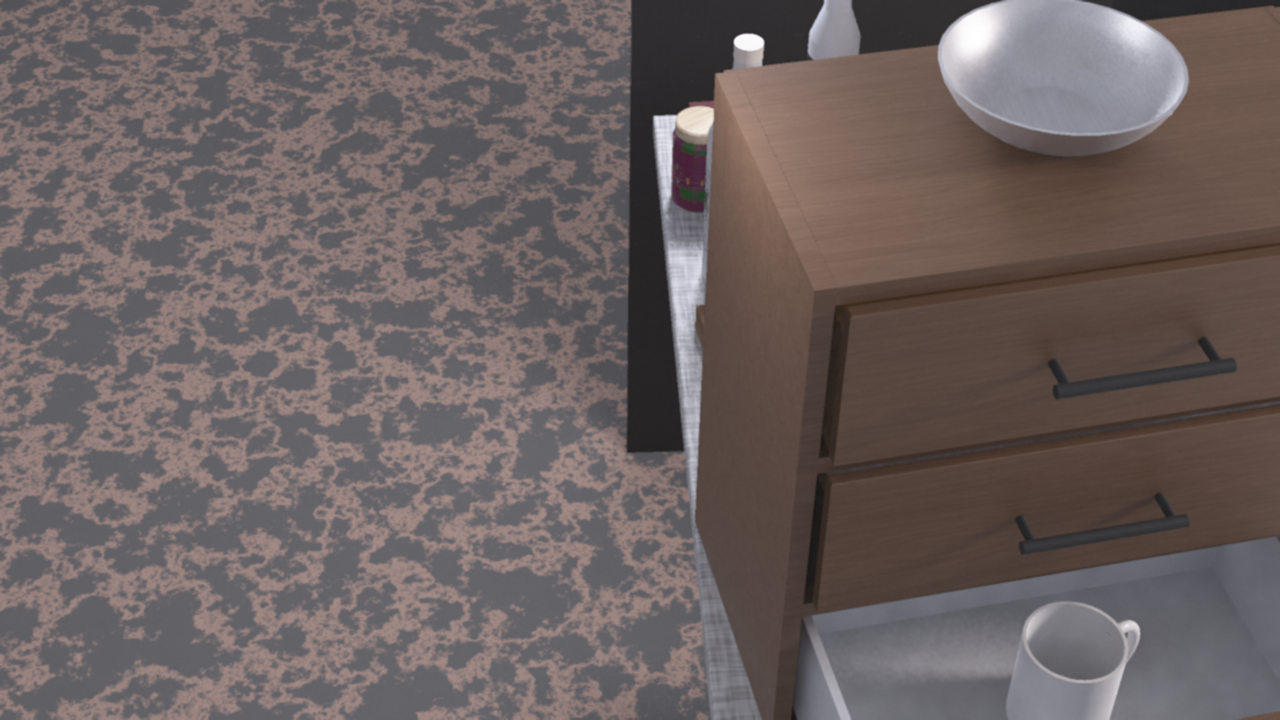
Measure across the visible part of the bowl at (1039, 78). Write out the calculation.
Real size ≈ 18.1 cm
Opposite edges: (944, 78), (1188, 78)
Apparent size = 1188 - 944 = 244 px
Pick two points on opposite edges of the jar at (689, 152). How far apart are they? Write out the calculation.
Real size ≈ 11.9 cm
Opposite edges: (684, 208), (694, 107)
Apparent size = √((694 - 684)² + (208 - 107)²) = 101 px
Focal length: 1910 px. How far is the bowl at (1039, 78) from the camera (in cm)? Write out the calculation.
Distance from the camera = focal length × real size / apparent size = 1910 × 18.1 / 244 = 141.7 cm
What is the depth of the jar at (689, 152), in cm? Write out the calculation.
Distance from the camera = focal length × real size / apparent size = 1910 × 11.9 / 101 = 225.0 cm
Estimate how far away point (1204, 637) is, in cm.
173.2
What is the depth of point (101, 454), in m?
3.217
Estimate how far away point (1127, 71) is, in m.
1.482
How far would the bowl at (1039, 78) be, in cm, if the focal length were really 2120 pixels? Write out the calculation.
Distance from the camera = focal length × real size / apparent size = 2120 × 18.1 / 244 = 157.3 cm
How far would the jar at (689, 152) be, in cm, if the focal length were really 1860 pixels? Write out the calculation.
Distance from the camera = focal length × real size / apparent size = 1860 × 11.9 / 101 = 219.1 cm
